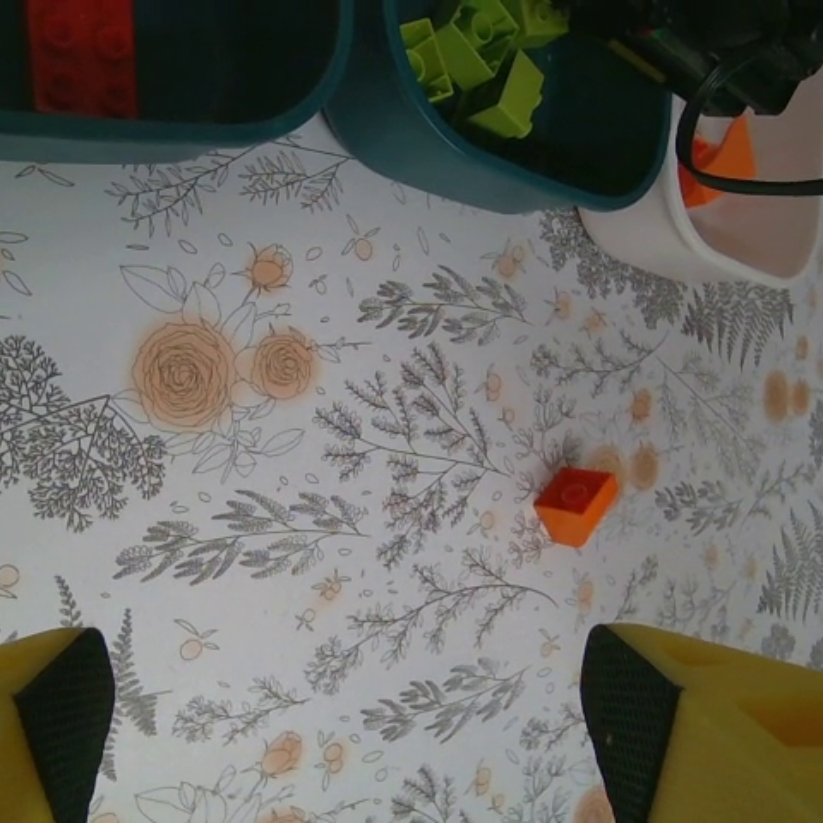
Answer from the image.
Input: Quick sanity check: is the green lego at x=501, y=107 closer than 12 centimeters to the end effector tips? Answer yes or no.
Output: No
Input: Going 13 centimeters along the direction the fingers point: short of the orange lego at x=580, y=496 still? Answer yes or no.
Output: Yes
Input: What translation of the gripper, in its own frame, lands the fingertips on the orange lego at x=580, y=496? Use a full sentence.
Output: Measured from the fingertips in the gripper frame, the orange lego at x=580, y=496 lies 125 millimeters right, 117 millimeters down and 221 millimeters forward.
